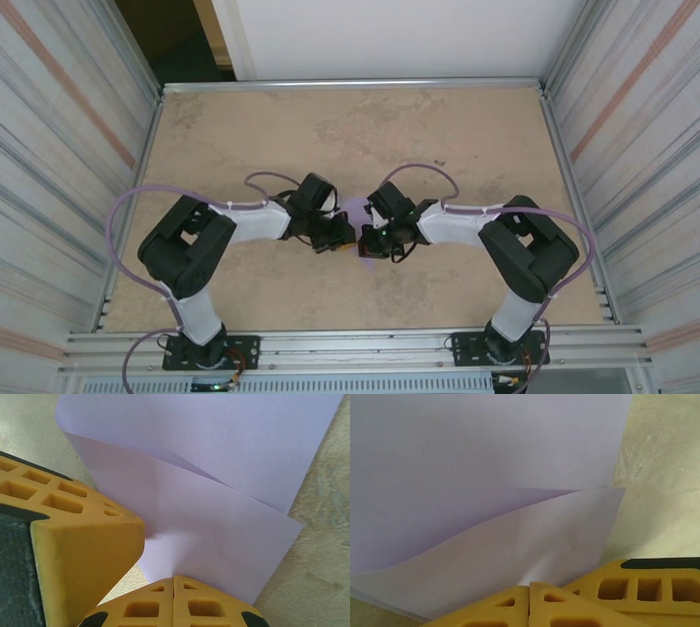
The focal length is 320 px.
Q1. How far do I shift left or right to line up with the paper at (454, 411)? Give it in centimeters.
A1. 1.6 left

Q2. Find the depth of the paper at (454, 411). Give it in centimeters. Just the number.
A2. 6.7

